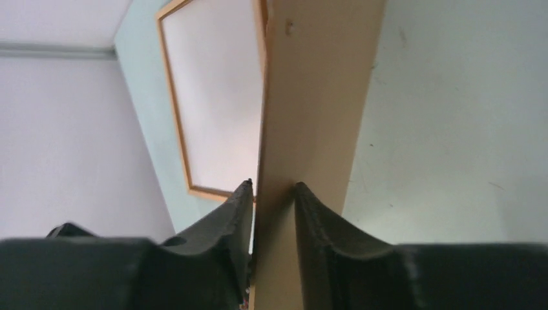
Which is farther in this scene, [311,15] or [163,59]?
[163,59]

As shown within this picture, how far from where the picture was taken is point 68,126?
0.800 metres

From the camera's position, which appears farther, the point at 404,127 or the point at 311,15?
the point at 404,127

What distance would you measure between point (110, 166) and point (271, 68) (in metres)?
0.902

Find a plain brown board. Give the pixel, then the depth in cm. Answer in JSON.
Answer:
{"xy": [311, 97], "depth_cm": 14.5}

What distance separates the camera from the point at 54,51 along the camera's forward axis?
80.6cm

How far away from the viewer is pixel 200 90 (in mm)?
610

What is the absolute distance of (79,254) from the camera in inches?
1.27

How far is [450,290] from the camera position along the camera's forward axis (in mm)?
30

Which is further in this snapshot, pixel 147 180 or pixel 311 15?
pixel 147 180

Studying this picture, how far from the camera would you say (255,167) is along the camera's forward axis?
21.04 inches

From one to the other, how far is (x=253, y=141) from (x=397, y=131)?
0.860 feet

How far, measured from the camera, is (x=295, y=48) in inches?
4.76

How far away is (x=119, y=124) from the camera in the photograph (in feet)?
2.945

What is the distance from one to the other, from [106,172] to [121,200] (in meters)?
0.096

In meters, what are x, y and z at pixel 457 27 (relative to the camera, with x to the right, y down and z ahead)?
(0.186, -0.131, 0.283)

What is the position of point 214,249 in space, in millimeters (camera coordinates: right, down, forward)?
(-14, 22, 65)

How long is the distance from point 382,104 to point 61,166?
0.847m
